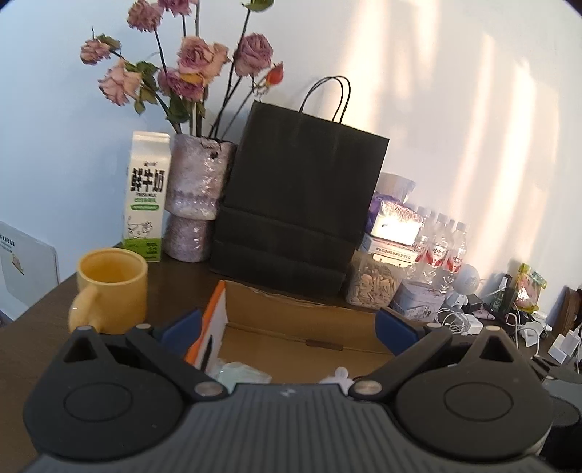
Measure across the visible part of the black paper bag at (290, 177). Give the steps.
Physical size ≈ 25.0 cm
Opposite edges: (234, 162), (369, 200)
Size in pixels = √((369 - 234)² + (200 - 162)²) = 140 px
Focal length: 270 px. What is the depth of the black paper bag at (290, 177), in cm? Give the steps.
Depth = focal length × physical size / size in pixels = 270 × 25.0 / 140 = 48.2 cm
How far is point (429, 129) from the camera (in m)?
0.54
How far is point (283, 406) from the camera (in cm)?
5.3
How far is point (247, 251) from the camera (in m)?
0.51
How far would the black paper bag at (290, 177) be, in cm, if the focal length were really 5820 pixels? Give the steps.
Depth = focal length × physical size / size in pixels = 5820 × 25.0 / 140 = 1039.3 cm
